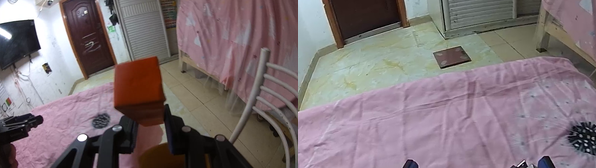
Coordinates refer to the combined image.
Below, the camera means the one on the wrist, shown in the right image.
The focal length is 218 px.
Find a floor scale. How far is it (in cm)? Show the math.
Location: (452, 56)
Opposite edges: (436, 61), (466, 53)
Size in pixels = √((466 − 436)² + (61 − 53)²) = 31 px
Actual size ≈ 26.3 cm
Distance from the camera = focal length × actual size / size in pixels = 218 × 26.3 / 31 = 184.9 cm
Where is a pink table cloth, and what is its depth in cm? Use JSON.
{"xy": [405, 122], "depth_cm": 25.7}
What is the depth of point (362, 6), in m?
2.03
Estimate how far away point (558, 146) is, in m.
0.22
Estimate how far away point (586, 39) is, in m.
1.26
